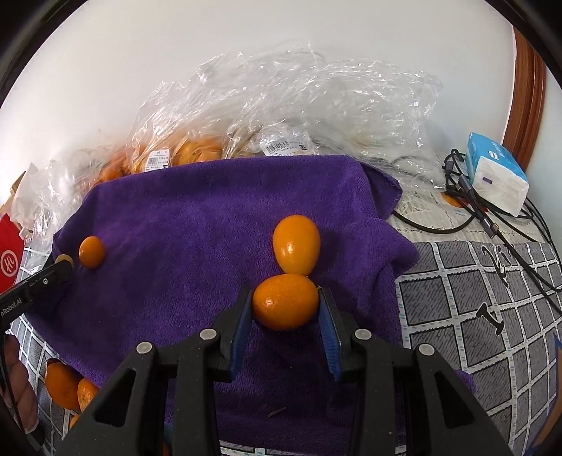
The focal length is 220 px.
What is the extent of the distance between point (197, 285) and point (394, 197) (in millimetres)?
184

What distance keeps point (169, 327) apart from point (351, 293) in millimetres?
119

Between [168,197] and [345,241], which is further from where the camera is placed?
[168,197]

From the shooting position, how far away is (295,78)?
8.54 inches

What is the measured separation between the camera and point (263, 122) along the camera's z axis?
9.07 inches

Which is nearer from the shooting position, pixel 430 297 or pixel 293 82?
pixel 430 297

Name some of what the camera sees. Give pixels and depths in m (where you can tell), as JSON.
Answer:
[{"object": "towel", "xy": [196, 218], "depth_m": 0.188}, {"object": "orange kumquat", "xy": [285, 302], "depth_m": 0.102}, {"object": "small orange", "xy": [91, 251]}, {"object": "blue tissue pack", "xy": [495, 175]}]

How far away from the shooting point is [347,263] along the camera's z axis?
5.48 inches

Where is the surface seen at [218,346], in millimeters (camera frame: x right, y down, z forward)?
(-25, 40, 71)

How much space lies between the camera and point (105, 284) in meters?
0.142

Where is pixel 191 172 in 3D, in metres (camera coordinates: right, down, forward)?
(-0.094, -0.067, 0.197)

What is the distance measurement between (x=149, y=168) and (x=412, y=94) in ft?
1.139

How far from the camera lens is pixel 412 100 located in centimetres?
17.6

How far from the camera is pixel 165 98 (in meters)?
0.224

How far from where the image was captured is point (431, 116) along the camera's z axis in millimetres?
251

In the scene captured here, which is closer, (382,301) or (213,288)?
(382,301)

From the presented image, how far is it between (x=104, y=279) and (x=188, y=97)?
0.254m

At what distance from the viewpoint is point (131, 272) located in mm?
151
